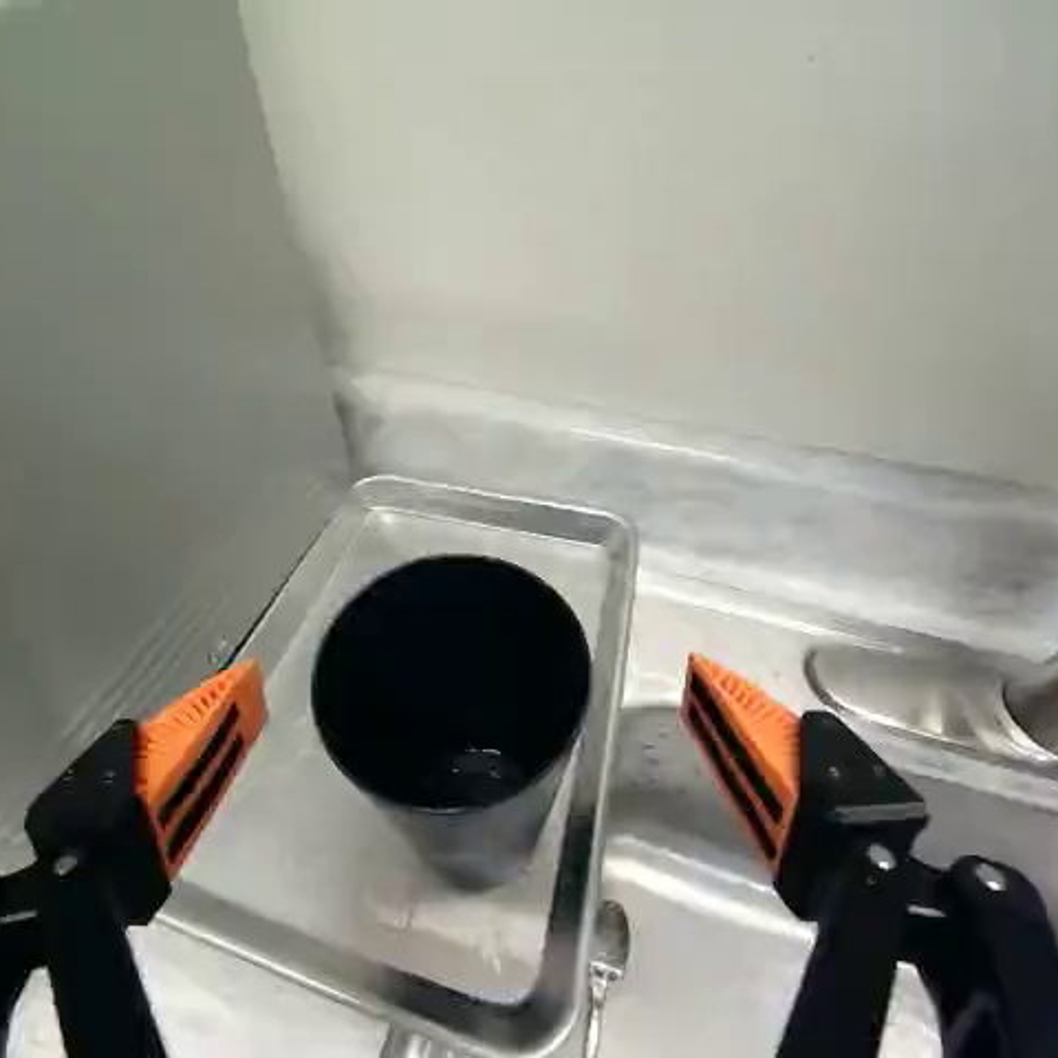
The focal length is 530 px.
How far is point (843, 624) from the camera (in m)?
0.369
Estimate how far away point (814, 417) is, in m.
0.336
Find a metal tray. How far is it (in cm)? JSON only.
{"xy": [303, 882], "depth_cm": 27.0}
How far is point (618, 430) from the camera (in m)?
0.373
